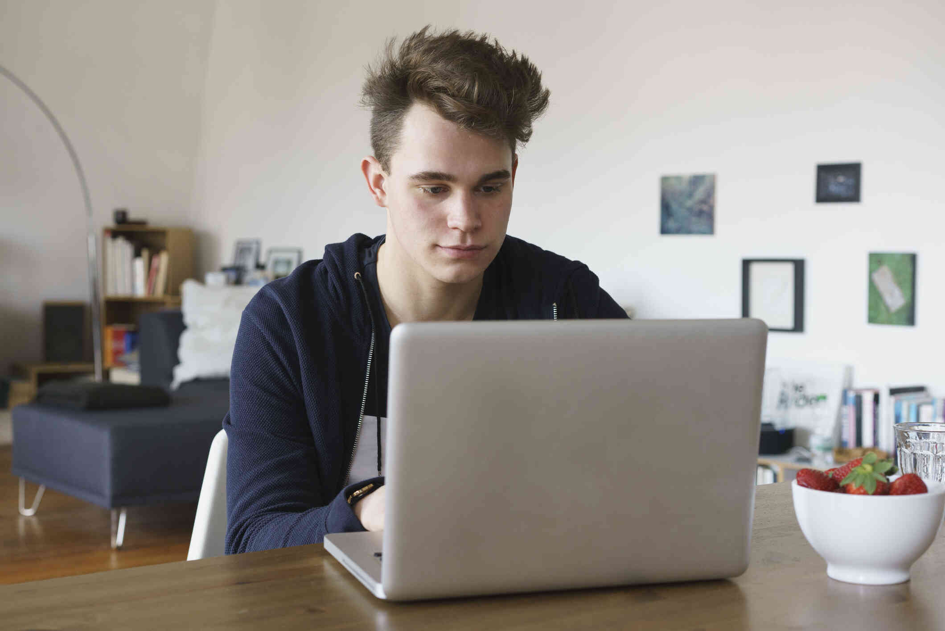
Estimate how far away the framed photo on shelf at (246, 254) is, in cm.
590.2
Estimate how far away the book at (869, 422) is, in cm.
324.0
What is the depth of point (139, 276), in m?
6.090
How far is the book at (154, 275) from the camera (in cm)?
612.5
